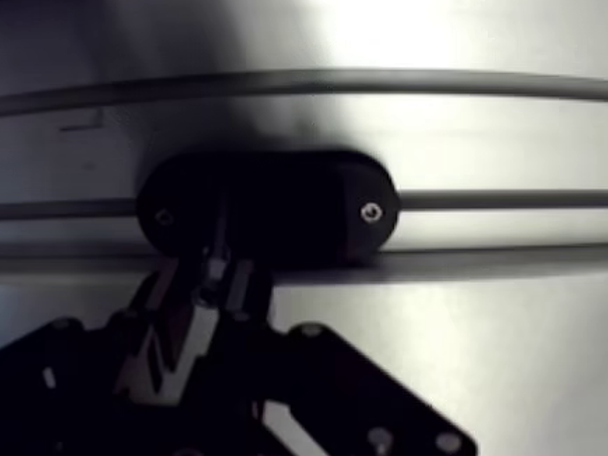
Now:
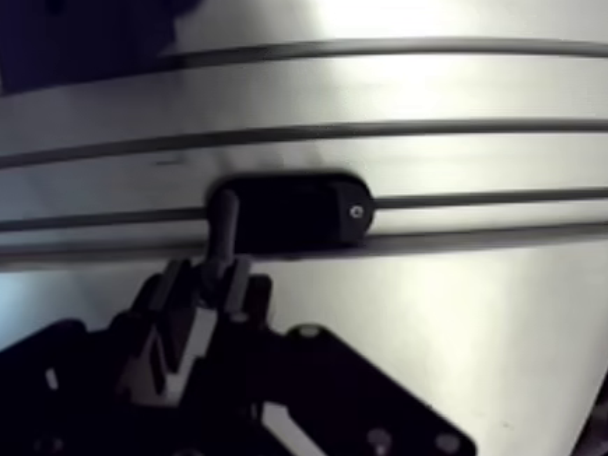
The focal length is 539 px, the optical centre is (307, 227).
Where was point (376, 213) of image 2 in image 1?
[400, 215]
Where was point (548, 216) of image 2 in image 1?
out of view
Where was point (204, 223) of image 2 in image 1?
[135, 222]
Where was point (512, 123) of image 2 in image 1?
[598, 90]
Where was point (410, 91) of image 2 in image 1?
[459, 25]
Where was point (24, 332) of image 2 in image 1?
out of view
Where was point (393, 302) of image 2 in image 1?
[413, 349]
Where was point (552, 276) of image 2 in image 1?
out of view
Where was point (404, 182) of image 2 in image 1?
[442, 169]
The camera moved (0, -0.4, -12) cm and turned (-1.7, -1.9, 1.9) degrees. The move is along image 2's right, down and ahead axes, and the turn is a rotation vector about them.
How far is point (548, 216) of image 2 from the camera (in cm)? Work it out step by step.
In image 1: out of view, so can't triangulate
Depth ≈ 34.0 cm
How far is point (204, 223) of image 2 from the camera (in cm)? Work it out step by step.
In image 1: (135, 222)
Lens distortion: too large to triangulate
Depth ≈ 34.7 cm
